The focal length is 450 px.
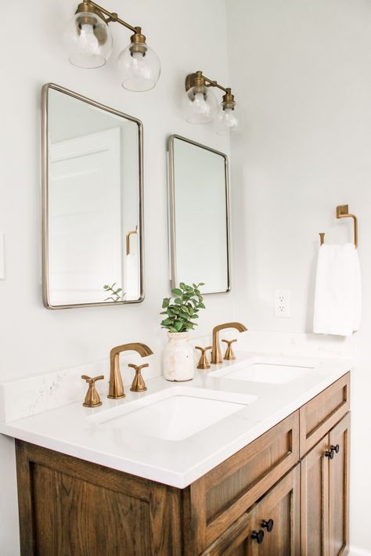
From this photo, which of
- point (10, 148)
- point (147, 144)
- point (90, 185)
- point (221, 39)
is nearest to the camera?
point (10, 148)

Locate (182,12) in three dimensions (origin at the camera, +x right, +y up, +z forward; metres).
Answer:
(-0.01, 1.10, 1.86)

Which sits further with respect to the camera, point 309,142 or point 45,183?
point 309,142

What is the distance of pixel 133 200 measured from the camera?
5.06 ft

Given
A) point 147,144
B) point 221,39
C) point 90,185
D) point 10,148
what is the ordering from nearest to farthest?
point 10,148
point 90,185
point 147,144
point 221,39

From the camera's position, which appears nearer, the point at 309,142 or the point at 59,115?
the point at 59,115

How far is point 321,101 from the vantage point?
1872 millimetres

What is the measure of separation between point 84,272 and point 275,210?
1000 millimetres

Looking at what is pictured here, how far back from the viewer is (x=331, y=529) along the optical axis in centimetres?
162

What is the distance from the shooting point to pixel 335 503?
1.67m

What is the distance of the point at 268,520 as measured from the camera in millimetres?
1160

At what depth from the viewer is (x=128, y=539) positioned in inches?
37.9

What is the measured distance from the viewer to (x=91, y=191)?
54.7 inches

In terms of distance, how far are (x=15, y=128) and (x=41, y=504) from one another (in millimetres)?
977

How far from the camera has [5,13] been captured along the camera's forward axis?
117 centimetres

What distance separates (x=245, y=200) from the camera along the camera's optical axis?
6.88 ft

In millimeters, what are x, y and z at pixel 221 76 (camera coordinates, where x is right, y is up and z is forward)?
(171, 945, 2098)

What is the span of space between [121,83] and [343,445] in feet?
5.15

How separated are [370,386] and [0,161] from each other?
1542mm

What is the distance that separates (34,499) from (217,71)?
1857 mm

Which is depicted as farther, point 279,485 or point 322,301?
point 322,301

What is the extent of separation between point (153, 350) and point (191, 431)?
37 centimetres

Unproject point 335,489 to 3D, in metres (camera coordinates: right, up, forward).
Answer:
(0.56, -0.78, 1.66)
